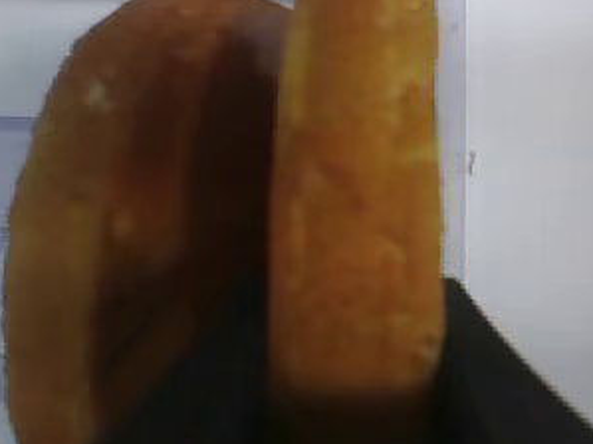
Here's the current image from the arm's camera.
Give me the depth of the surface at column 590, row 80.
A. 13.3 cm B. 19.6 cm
B
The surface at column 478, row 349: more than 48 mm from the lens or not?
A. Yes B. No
A
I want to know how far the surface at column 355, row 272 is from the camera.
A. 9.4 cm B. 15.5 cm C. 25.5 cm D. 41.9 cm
A
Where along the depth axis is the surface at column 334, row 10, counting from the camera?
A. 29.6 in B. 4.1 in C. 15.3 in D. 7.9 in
B
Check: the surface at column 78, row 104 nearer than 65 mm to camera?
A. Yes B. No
B
